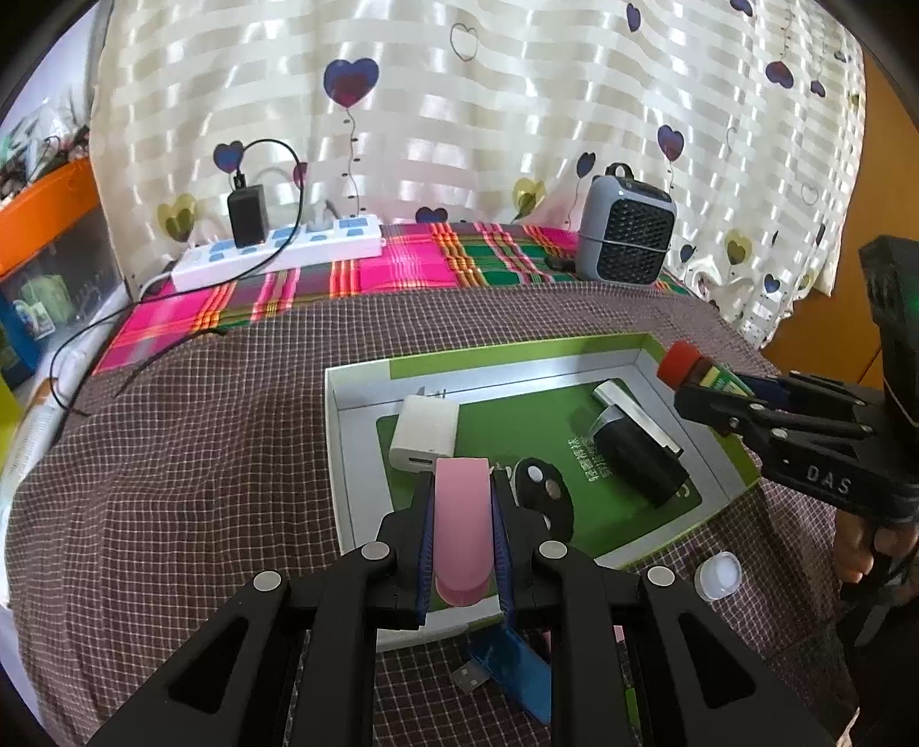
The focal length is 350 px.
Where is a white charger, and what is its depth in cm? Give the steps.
Pixel: (424, 430)
Endpoints: (417, 472), (432, 396)
Apparent size = √((432 − 417)² + (472 − 396)²) = 77 px
Real size ≈ 4.3 cm
Distance = focal length × real size / apparent size = 350 × 4.3 / 77 = 19.5 cm
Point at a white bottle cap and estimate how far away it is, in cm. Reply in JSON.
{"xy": [718, 575], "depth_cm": 13.5}
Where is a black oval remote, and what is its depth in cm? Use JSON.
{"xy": [543, 495], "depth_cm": 15.8}
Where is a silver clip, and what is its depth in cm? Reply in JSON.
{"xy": [635, 449], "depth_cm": 17.8}
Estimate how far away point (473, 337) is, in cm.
27.7
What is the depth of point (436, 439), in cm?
18.0
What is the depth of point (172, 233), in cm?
33.2
